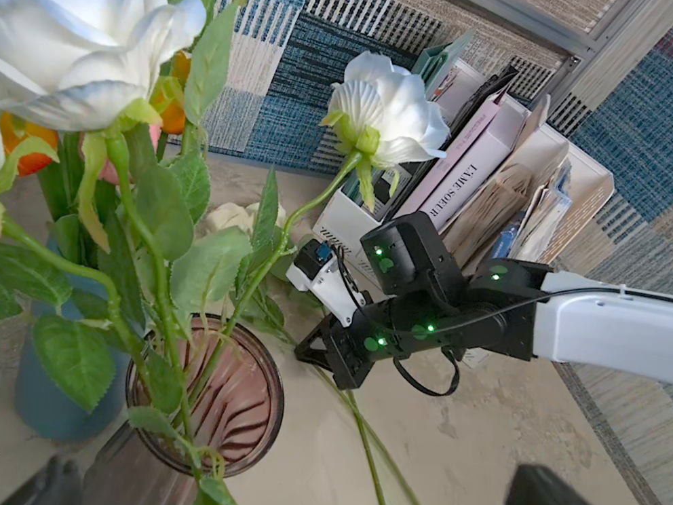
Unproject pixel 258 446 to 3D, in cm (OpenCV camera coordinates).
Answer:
(-4.8, 10.7, 27.1)

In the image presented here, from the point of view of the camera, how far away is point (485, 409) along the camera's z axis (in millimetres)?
692

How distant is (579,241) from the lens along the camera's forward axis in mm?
907

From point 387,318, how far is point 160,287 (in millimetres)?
301

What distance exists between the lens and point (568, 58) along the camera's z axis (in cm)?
90.0

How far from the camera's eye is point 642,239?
81.7cm

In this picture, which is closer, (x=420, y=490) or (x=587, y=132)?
(x=420, y=490)

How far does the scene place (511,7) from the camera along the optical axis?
73.0 cm

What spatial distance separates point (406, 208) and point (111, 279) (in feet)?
1.771

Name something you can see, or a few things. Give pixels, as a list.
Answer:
- blue vase [54,405]

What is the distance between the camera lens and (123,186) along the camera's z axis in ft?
0.564

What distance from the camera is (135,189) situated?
18.0 cm

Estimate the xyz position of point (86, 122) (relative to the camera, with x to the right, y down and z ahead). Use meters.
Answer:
(-0.080, -0.039, 0.138)

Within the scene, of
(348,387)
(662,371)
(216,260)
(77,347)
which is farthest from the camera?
(348,387)

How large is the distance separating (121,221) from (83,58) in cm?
8.1

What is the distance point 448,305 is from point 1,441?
1.315 feet

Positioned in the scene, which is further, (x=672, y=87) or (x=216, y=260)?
(x=672, y=87)

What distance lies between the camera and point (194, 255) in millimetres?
201
